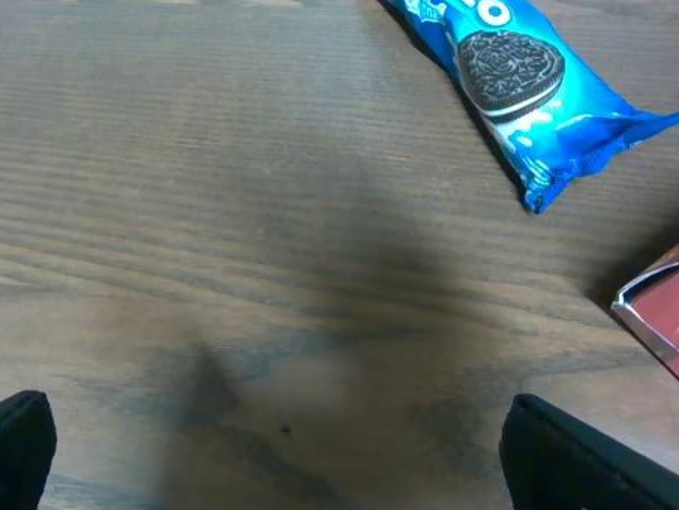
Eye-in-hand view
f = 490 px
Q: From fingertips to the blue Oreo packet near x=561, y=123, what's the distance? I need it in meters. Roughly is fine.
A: around 0.16 m
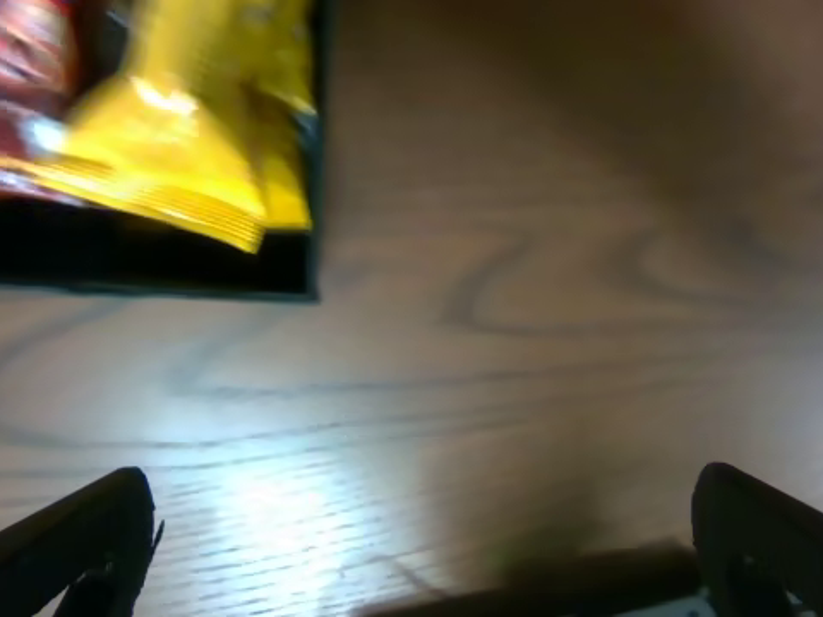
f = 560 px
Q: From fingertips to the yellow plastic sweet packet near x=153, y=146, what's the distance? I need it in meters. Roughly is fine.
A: around 0.13 m
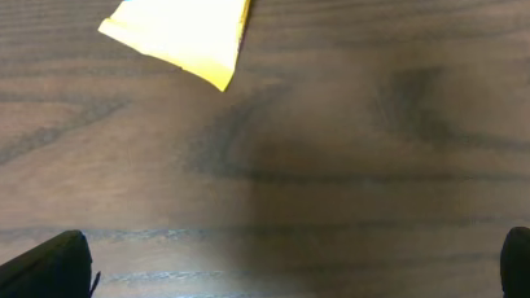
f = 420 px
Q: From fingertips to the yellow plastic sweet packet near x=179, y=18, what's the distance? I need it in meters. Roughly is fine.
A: around 0.14 m
